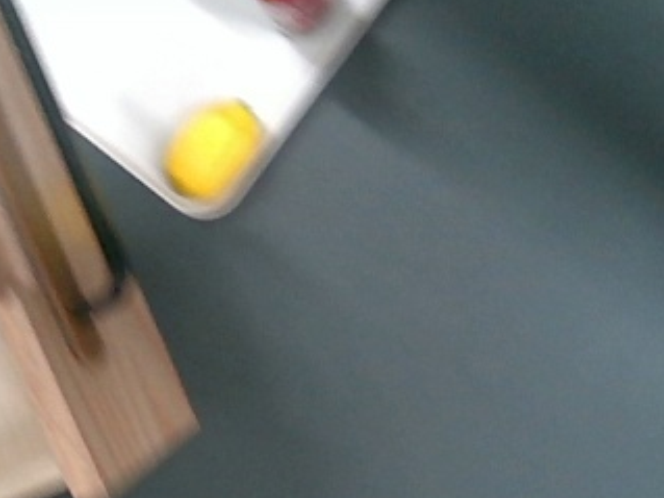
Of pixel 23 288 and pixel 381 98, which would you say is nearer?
pixel 23 288

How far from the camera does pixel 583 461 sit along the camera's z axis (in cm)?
60.4

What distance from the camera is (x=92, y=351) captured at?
314mm

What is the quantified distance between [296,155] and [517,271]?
18.7cm

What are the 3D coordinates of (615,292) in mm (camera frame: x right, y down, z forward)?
(208, 33, 599)

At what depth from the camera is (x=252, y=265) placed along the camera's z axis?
62.4 centimetres

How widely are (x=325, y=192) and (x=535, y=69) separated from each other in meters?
0.18

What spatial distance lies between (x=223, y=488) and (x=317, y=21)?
36.6 cm

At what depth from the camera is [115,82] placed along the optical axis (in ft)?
2.06

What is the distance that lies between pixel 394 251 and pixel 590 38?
0.674 feet

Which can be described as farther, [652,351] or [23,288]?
[652,351]

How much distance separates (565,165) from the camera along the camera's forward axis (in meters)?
0.60

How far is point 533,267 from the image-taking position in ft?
1.98

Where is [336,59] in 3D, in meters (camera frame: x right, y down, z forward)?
(0.002, -0.140, 0.612)

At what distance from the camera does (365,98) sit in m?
0.61

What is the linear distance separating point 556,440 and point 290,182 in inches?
11.10

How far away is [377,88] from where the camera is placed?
0.61 meters

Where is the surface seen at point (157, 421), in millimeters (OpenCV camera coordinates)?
(-81, 80, 363)

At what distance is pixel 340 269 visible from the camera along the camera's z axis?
2.026ft

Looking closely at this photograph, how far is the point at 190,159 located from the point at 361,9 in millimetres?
167

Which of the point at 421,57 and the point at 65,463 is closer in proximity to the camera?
the point at 65,463
